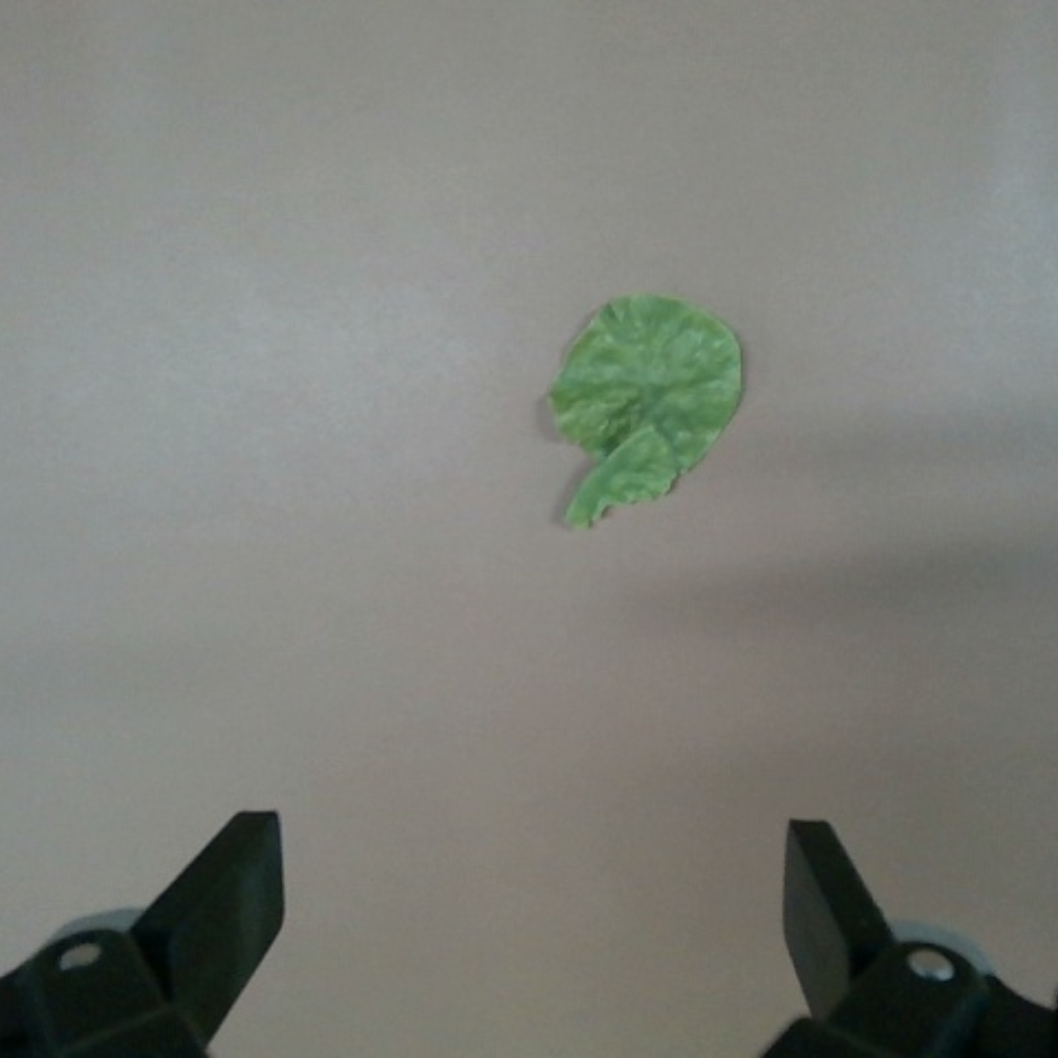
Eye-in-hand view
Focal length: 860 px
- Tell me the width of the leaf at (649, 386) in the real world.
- I'd put it at 9.9 centimetres.
